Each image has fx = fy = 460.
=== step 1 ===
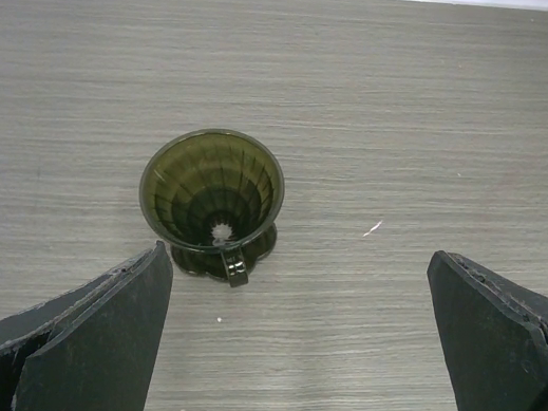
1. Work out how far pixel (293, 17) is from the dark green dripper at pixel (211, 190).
0.277m
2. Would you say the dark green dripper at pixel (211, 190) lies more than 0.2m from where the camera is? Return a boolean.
True
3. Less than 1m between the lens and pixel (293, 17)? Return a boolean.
True
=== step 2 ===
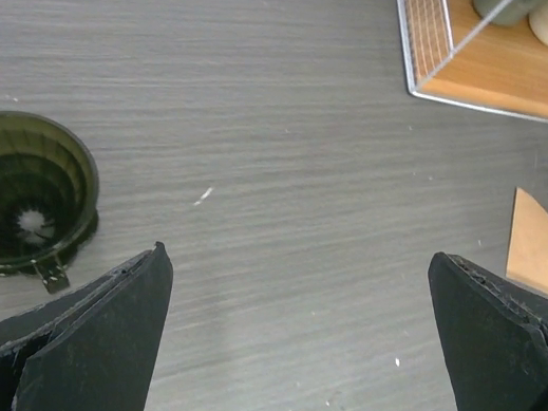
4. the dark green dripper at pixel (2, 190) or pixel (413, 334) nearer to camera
The dark green dripper at pixel (2, 190)
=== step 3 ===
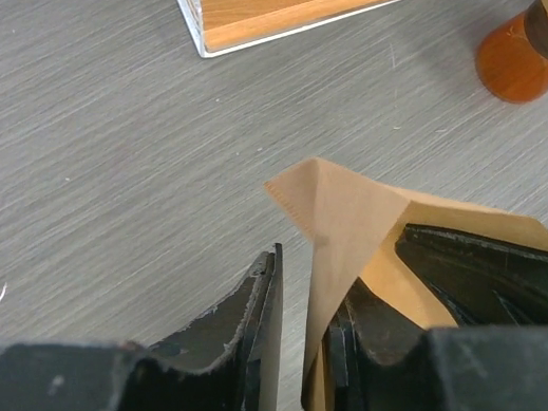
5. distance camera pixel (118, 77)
0.449m
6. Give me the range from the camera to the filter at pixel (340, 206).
0.128m
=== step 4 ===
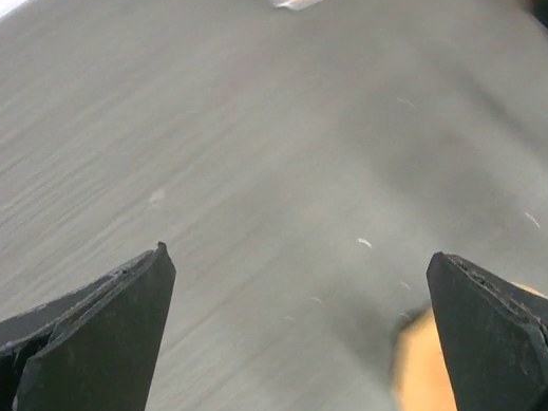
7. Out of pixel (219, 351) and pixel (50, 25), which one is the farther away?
Pixel (50, 25)
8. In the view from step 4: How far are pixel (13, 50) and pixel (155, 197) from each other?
0.279m
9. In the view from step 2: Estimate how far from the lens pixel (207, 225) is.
0.417m
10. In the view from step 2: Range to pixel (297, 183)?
0.457m
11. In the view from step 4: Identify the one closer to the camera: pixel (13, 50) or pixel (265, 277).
Pixel (265, 277)
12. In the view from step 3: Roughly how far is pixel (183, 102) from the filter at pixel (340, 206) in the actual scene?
0.353m
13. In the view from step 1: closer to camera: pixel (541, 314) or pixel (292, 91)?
Pixel (541, 314)
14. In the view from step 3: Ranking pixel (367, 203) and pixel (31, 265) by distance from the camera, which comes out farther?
Pixel (31, 265)
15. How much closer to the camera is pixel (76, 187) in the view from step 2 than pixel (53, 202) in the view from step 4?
0.212m
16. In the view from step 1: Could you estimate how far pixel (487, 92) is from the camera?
0.503m
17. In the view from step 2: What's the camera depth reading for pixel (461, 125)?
0.547m
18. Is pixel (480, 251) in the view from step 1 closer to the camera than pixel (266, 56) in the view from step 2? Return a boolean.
True
